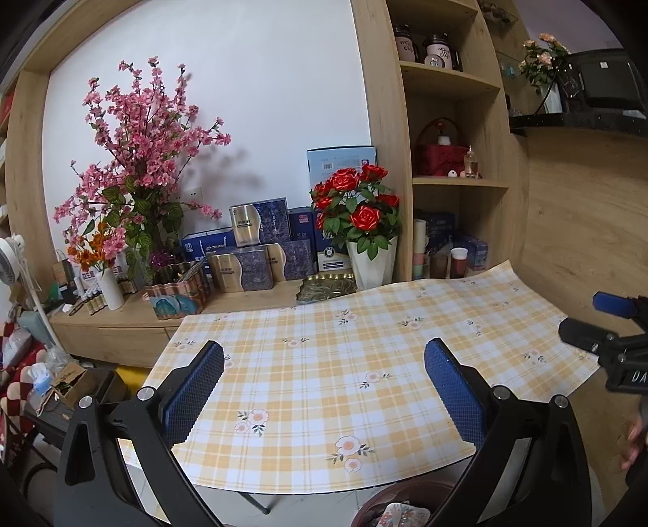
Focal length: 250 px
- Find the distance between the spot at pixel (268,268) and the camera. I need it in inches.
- about 36.7 in
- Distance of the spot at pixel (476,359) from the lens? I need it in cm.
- about 45.5 cm
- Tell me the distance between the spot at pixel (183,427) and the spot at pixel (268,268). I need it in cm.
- about 88.3 cm
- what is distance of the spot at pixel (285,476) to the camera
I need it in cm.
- about 28.0 cm
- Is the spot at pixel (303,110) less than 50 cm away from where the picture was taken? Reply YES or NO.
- NO
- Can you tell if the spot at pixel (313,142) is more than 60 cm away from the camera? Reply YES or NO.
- YES
